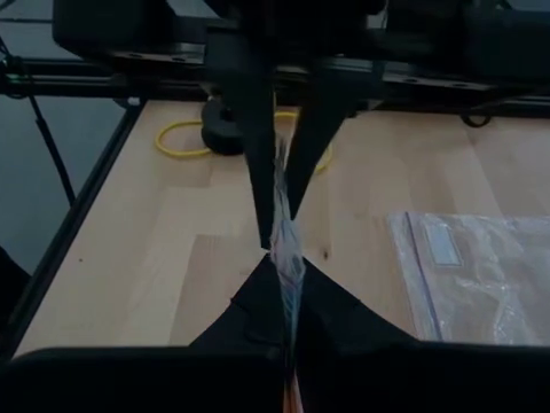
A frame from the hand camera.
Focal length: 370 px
Query: Looking at this photo, what's the depth of the spot at pixel 52,76? Use a full sentence.
Result: Relative to the camera, the spot at pixel 52,76 sits at a depth of 52.4 cm.
Query: How far does the camera sit from the spot at pixel 28,90? Use a full sentence.
Result: The z-distance from the camera to the spot at pixel 28,90 is 51.0 cm.
Query: How far does the camera sit from the spot at pixel 540,294? Use a full sentence.
Result: In camera coordinates, the spot at pixel 540,294 has a depth of 33.0 cm.
